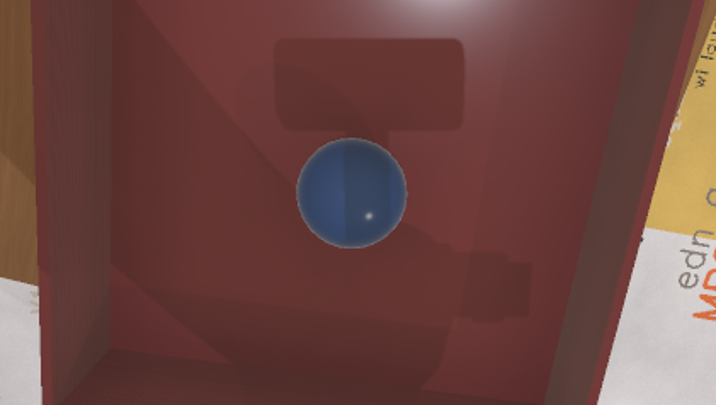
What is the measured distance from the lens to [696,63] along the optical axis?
26.6 cm

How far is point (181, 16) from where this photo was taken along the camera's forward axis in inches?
10.82

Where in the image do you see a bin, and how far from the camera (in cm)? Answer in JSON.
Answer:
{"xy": [312, 38], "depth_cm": 27.3}

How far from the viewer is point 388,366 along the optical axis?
0.310 metres

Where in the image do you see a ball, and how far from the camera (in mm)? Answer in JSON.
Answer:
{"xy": [351, 193], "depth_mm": 245}

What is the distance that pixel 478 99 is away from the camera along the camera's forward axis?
10.78 inches

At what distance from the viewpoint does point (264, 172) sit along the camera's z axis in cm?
28.9

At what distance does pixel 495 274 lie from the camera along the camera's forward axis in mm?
293

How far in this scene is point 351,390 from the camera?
304 millimetres

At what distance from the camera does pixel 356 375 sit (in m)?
0.312
